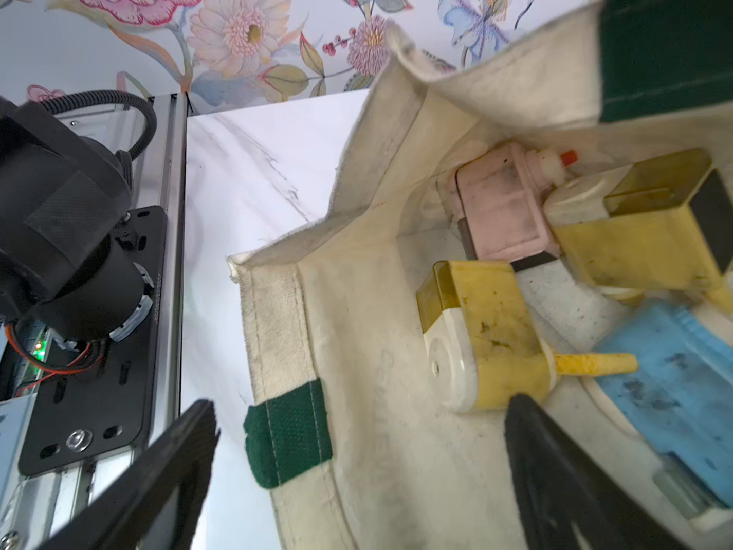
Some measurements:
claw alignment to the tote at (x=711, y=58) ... Right: 9 centimeters / up: 8 centimeters
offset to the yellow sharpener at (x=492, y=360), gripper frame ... Right: 8 centimeters / down: 7 centimeters / forward: 9 centimeters
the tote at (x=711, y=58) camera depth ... 9 centimeters
